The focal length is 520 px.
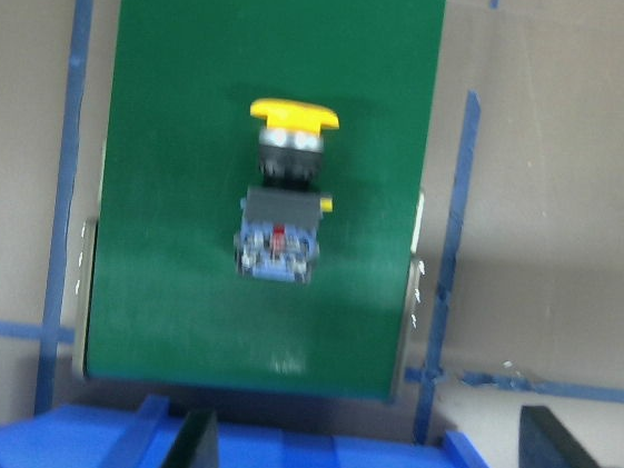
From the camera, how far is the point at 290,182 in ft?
0.77

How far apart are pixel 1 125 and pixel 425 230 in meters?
0.26

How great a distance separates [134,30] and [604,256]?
1.009 feet

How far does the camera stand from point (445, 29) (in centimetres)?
31.5

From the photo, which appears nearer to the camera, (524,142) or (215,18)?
(215,18)

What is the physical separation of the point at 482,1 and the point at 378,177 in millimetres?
151

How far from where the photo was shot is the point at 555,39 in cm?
31.9

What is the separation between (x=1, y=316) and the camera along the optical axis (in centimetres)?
31.5

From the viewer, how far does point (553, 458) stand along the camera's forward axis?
121 mm

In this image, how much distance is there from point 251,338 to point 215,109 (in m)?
0.11

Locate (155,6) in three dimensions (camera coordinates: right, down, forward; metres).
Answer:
(-0.072, -0.104, 0.238)

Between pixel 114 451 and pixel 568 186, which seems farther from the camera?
pixel 568 186

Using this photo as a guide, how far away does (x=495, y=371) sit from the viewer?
0.34 metres

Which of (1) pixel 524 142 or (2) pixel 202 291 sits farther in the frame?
(1) pixel 524 142

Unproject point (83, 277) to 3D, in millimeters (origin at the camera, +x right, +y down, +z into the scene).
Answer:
(-109, 21, 249)

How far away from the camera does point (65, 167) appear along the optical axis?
311 millimetres

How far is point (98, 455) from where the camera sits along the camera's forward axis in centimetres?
25.3

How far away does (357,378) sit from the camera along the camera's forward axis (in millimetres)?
255

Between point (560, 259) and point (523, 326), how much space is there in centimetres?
4.9

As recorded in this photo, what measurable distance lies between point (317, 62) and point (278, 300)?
0.12 metres

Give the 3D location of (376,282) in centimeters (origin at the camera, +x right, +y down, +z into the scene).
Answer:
(3.2, 2.4, 25.2)
